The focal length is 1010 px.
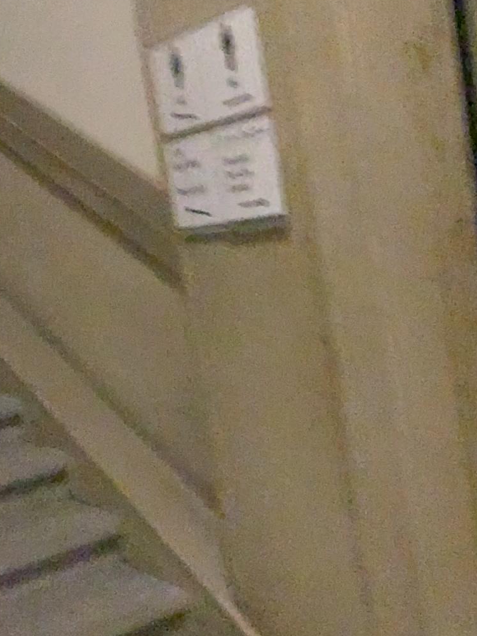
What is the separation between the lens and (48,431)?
10.5 feet

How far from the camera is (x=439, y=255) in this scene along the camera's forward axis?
1.96 m

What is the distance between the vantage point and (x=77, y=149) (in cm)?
302

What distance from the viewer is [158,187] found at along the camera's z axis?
2480 millimetres

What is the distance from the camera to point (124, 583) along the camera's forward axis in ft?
9.25

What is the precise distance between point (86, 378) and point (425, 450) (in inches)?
59.5

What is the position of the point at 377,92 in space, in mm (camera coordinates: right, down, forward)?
(274, -443, 1993)

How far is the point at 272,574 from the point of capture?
234 centimetres

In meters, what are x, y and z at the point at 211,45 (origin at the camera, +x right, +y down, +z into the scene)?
(-0.06, -0.57, 2.11)

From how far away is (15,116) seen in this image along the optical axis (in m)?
3.29

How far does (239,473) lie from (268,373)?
32 cm

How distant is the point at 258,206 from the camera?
210 centimetres

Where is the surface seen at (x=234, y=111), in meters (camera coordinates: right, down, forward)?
(-0.01, -0.43, 2.10)

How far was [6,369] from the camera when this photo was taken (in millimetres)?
3446
